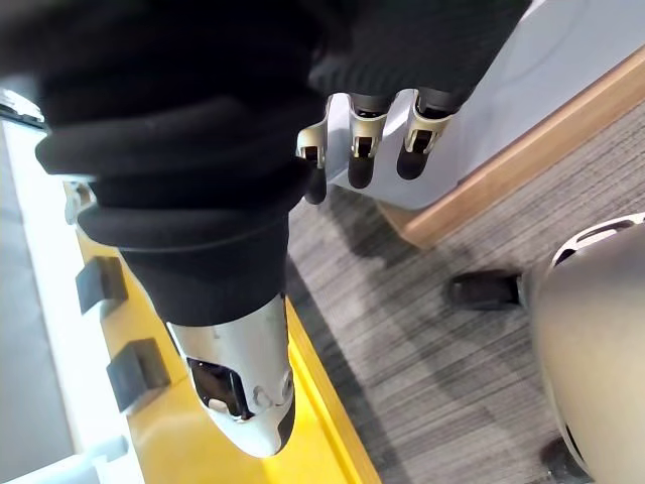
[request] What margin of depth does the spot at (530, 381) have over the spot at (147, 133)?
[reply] 452 mm.
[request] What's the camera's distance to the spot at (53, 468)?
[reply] 676 mm.
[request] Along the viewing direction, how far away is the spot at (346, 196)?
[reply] 673 mm.
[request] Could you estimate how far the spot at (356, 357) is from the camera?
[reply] 627 mm.
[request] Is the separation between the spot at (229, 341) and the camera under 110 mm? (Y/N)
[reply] Y.
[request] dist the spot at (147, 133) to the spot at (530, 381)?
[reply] 627 mm.
